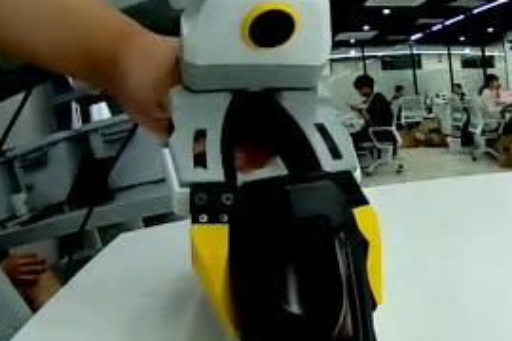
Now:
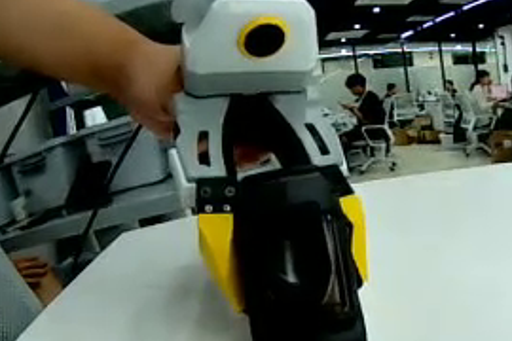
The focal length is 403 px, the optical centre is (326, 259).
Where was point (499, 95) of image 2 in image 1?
[508, 100]
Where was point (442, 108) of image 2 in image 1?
[450, 112]
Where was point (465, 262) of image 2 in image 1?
[479, 277]
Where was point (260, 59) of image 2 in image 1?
[267, 50]
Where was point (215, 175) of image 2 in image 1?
[212, 179]
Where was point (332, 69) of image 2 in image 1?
[340, 70]
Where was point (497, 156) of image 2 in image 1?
[505, 161]
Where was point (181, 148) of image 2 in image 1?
[174, 148]
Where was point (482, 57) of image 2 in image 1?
[491, 61]
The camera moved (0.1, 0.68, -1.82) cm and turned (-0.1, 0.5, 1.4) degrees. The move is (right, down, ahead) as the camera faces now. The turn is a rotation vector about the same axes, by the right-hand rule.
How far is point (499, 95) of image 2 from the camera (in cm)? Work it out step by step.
Same point in image 1: (508, 100)
Lens distortion: too large to triangulate
Estimated depth ≈ 420.4 cm
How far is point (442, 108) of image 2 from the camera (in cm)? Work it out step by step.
Same point in image 1: (450, 112)
Lens distortion: too large to triangulate
Estimated depth ≈ 478.2 cm
